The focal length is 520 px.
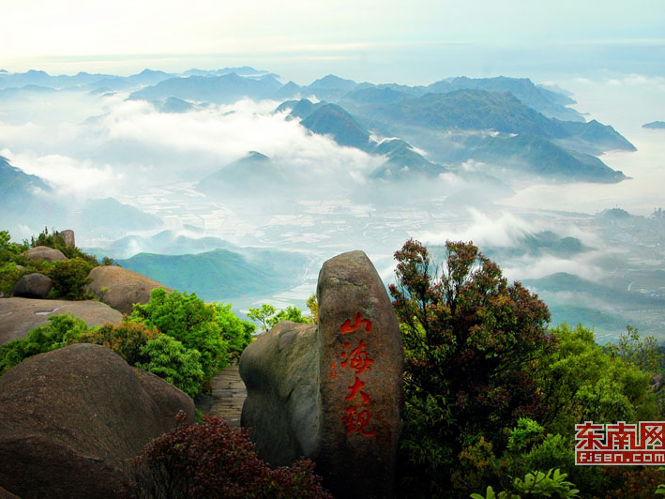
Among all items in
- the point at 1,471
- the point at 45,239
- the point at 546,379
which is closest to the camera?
the point at 1,471

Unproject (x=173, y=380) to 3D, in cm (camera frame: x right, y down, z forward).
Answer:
(-378, 313, 1234)

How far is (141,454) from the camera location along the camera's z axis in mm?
6500

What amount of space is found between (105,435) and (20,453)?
132cm

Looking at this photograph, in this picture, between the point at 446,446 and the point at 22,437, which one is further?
the point at 446,446

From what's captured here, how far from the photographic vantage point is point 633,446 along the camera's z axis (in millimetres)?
7432

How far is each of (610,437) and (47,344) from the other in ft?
37.6

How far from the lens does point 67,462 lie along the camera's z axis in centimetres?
691

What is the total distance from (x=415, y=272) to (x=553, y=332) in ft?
14.1

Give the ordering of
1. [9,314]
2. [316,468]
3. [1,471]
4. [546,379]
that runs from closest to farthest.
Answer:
[1,471] → [316,468] → [546,379] → [9,314]

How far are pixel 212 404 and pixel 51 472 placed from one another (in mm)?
7083

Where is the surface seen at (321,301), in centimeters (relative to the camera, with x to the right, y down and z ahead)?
(-19, 87, 862)

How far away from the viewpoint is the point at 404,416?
913 cm

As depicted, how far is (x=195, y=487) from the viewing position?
5986mm

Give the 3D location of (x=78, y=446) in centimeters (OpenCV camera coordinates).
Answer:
(-357, 277, 725)

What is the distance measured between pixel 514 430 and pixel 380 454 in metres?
2.16

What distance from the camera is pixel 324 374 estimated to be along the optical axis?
8.41 metres

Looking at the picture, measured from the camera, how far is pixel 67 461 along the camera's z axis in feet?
22.7

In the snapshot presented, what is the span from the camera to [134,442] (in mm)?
8466

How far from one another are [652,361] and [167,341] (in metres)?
12.2

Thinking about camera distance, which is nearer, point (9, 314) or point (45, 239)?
point (9, 314)

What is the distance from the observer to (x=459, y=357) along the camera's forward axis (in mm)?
9216

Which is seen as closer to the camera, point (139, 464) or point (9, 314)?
point (139, 464)
